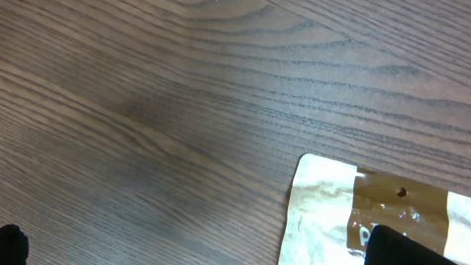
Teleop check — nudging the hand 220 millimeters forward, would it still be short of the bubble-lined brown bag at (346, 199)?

no

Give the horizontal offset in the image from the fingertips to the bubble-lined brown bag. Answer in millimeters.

Roughly 121 millimeters right for the bubble-lined brown bag.

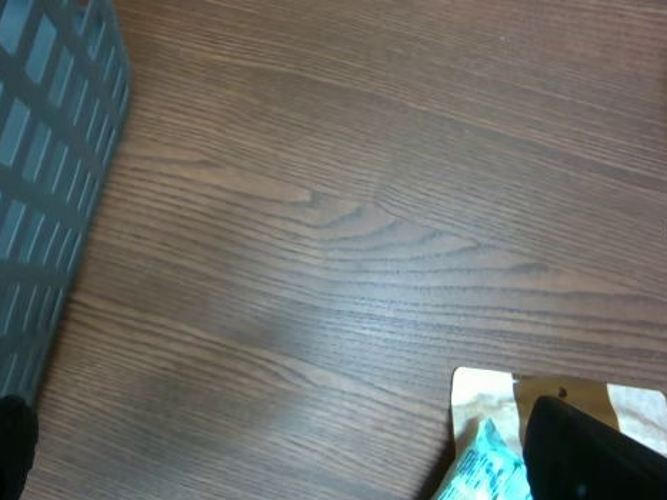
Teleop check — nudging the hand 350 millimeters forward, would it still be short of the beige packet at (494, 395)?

no

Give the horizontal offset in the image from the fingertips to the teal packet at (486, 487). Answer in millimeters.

Roughly 138 millimeters right for the teal packet at (486, 487).

